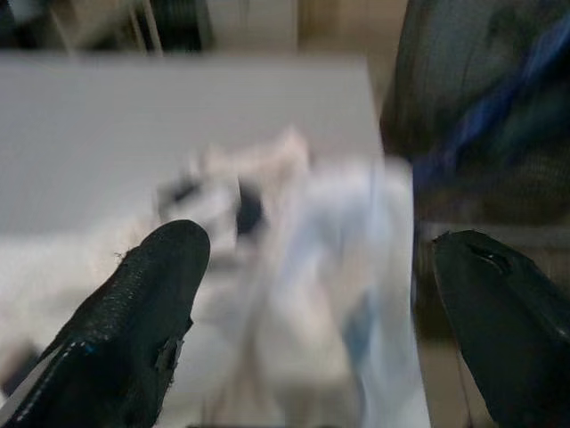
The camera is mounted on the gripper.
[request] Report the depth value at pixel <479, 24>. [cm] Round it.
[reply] It's about 54 cm away.
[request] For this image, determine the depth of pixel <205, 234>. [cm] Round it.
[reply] Pixel <205, 234> sits about 10 cm away.
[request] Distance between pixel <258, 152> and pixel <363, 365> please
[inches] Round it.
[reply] 10 in
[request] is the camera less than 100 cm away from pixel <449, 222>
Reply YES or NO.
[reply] YES.
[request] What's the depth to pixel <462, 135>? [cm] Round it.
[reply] Somewhere near 14 cm.
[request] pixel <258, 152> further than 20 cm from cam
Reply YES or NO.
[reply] YES.
